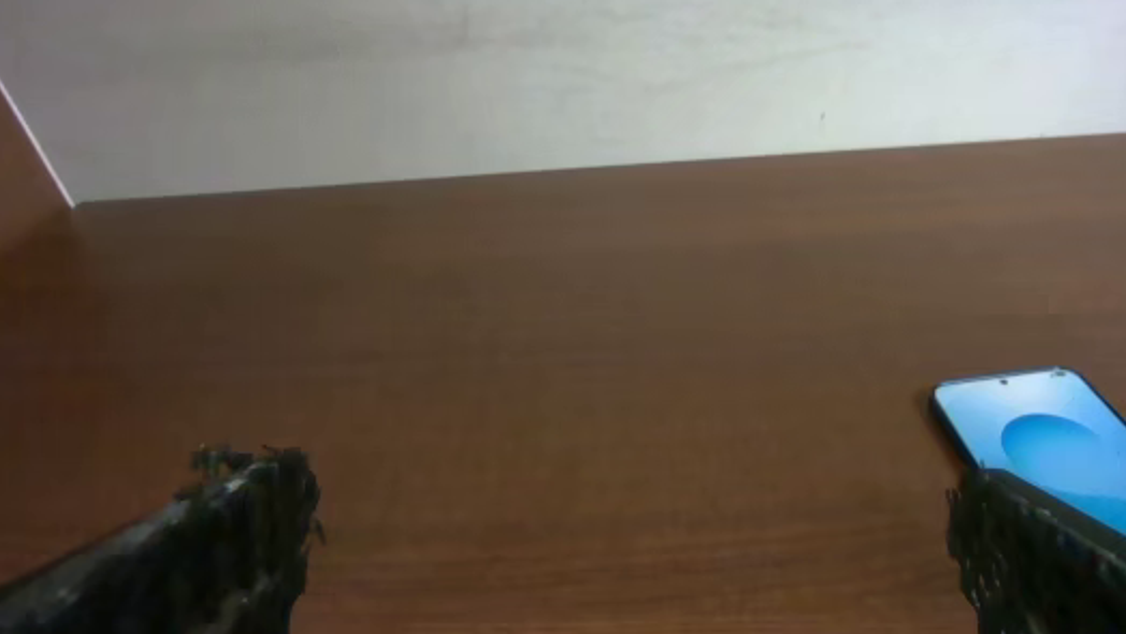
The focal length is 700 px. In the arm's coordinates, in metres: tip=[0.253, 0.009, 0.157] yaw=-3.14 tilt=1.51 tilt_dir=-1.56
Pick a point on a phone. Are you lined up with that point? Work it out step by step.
Phone: at (1034, 426)
Spot straight below the gripper: below the picture
Gap right in the picture ≈ 0.162 m
Gap up in the picture ≈ 0.169 m
Picture right, in the arm's axes = (cos(yaw), sin(yaw)) = (cos(-3.14), sin(-3.14)) = (-1.000, -0.002)
Picture up, in the arm's axes = (-sin(yaw), cos(yaw)) = (0.002, -1.000)
Move = gap right × picture right + gap up × picture up = 0.162 × (-1.000, -0.002) + 0.169 × (0.002, -1.000) = (-0.162, -0.169) m
Target = tip + move = (0.253, 0.009) + (-0.162, -0.169) = (0.091, -0.160) m
Length of the move = √((-0.162)² + (-0.169)²) = 0.234 m
Lined up (within 0.02 m)? 0.234 ≥ 0.02, so no
